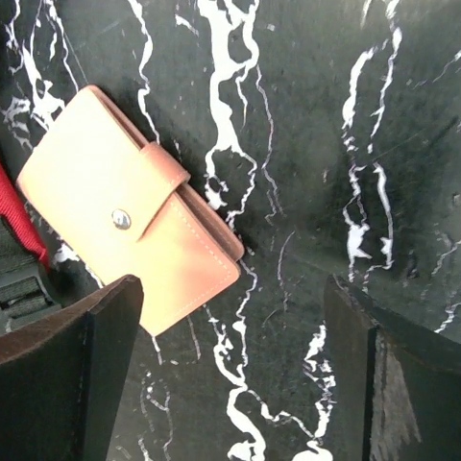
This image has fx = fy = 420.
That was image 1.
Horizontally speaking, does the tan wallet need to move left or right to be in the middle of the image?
Right.
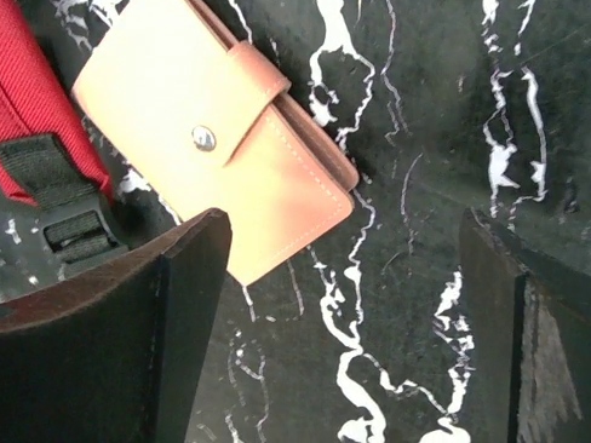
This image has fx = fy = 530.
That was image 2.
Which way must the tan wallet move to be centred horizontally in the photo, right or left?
Right.
